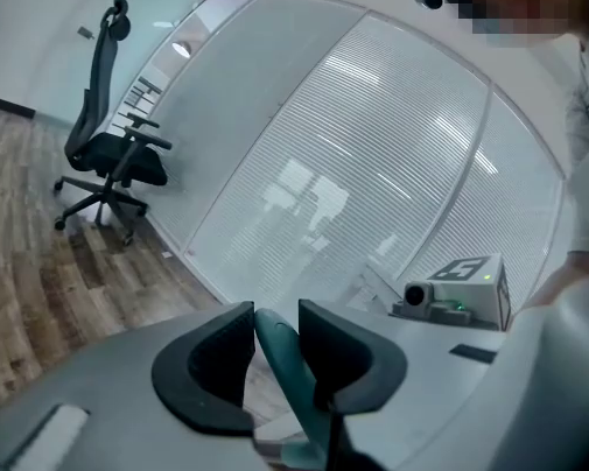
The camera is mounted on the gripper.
Seen from the camera, which is farther off, the point at <415, 240> or the point at <180, 104>? Return JSON.
=> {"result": "point at <180, 104>"}
Need depth of the point at <251, 117> from the camera. Use inches. Roughly is fine. Return JSON.
=> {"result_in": 36}
So how far away from us is the point at <395, 148> in this picture in inches? Roughly is fine. Return JSON.
=> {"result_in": 32}
Checking: how far is the point at <251, 117> from the point at <317, 198> in inches? Roughly is fine. Return JSON.
=> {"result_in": 25}
Work out how far the point at <343, 202> is from the camera's viewpoint. Use inches. Roughly is fine. Return JSON.
=> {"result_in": 34}
How far away from the viewer does the point at <190, 297> sit in inches? Roughly is fine. Return JSON.
=> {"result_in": 35}
Could you estimate how far the point at <317, 198> is from the camera in inches? Roughly is fine. Return JSON.
=> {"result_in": 35}
